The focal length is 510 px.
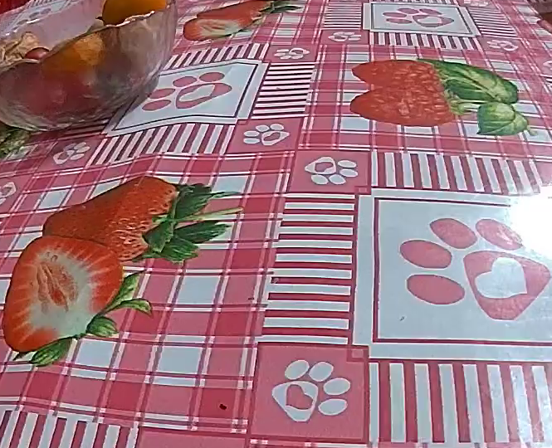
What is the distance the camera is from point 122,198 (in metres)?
0.199

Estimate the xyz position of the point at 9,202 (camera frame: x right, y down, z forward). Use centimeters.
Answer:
(-12.4, -1.6, 21.6)

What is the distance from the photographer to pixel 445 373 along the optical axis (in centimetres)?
12.5

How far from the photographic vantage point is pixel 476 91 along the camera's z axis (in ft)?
0.792

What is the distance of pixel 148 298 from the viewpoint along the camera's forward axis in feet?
0.519

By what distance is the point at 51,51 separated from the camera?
21.9cm

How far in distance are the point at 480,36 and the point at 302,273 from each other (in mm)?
238

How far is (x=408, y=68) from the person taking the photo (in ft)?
0.871

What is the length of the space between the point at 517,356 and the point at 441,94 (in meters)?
0.154

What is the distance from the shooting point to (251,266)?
162 mm

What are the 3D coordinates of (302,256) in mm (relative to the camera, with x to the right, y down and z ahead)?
(8, 10, 163)

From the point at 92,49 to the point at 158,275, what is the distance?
5.16 inches

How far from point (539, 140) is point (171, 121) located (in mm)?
170

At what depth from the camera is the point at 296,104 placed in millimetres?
242

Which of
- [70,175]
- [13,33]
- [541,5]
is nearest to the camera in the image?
[70,175]

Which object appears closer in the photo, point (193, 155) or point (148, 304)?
point (148, 304)

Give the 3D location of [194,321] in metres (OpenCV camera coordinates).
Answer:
(-0.024, 0.028, 0.149)

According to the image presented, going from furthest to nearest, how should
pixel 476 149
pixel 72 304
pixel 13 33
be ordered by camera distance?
pixel 13 33 > pixel 476 149 > pixel 72 304

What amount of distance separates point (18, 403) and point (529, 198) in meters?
0.188

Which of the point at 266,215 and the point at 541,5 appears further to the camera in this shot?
the point at 541,5

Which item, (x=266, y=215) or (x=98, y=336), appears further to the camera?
(x=266, y=215)

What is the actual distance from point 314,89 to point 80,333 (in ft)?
0.537

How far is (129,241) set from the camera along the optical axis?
0.588 ft
